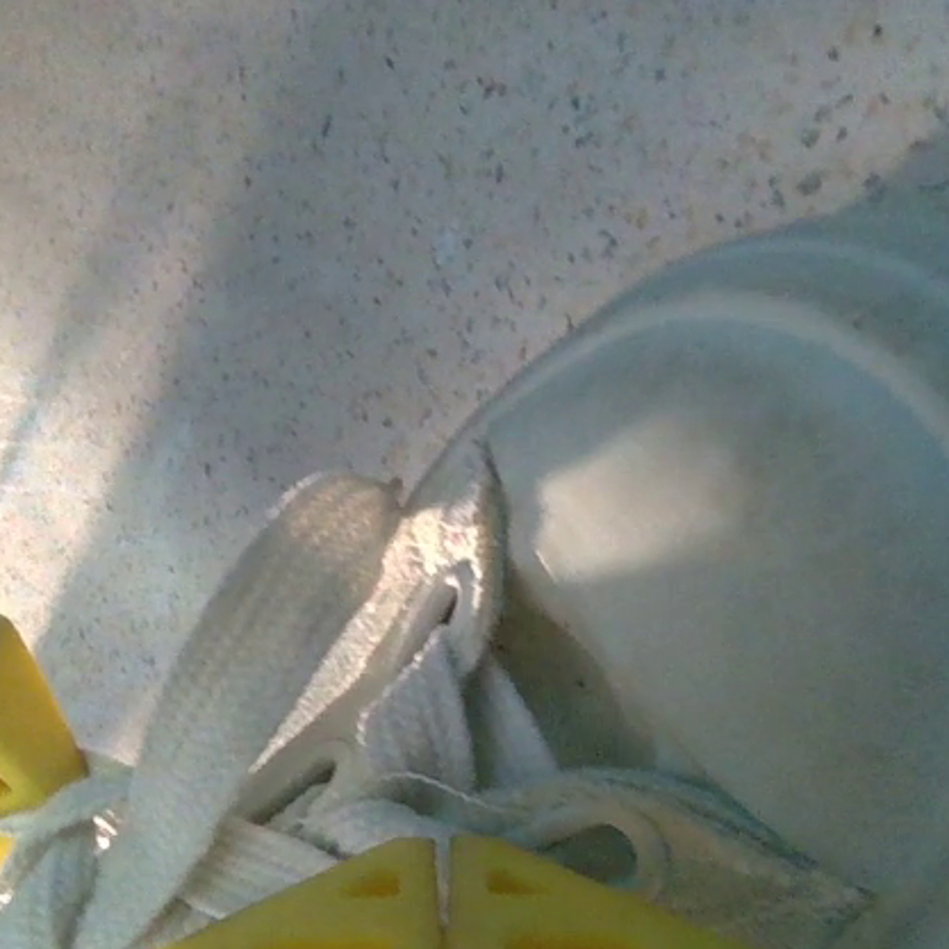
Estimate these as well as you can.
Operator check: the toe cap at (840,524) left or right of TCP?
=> right
